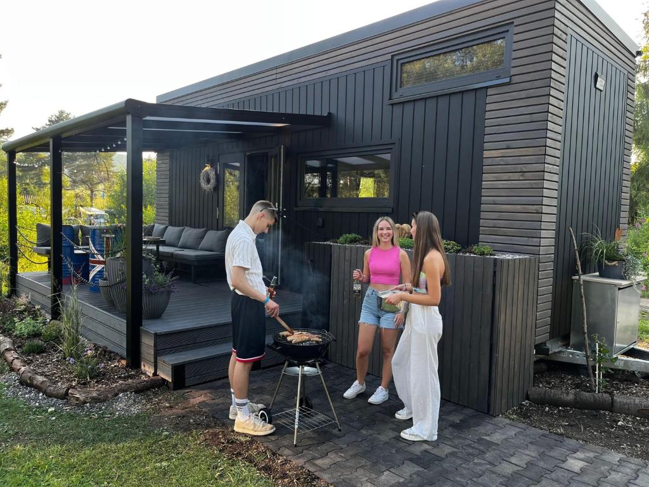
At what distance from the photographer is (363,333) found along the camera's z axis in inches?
156

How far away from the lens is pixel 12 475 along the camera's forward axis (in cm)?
275

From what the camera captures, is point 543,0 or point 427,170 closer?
point 543,0

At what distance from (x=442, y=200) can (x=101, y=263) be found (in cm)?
466

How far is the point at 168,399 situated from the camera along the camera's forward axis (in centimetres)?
401

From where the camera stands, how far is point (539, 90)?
4391 millimetres

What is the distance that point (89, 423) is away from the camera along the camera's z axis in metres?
3.52

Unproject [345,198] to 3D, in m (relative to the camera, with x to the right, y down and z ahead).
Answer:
(0.28, -0.59, 6.27)

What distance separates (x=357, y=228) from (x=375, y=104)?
1540 mm

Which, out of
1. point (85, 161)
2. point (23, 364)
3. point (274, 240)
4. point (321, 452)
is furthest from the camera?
point (85, 161)

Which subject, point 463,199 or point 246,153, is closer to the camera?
point 463,199

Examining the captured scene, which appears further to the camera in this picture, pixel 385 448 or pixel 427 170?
pixel 427 170

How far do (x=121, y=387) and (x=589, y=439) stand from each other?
12.3ft

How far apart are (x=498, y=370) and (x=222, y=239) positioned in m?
5.08

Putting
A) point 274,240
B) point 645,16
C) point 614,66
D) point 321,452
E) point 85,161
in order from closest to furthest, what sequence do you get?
point 321,452, point 614,66, point 274,240, point 645,16, point 85,161

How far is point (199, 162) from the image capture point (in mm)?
8961

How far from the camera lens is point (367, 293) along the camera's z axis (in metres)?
4.01

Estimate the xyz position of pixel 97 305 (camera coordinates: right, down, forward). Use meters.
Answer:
(-2.67, 0.73, 5.61)

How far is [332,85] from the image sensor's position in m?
6.47

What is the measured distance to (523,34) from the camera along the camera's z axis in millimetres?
4504

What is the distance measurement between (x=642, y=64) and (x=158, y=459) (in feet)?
57.7

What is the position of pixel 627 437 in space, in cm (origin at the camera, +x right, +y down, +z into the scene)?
(226, 144, 356)

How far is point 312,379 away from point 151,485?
2.09 m
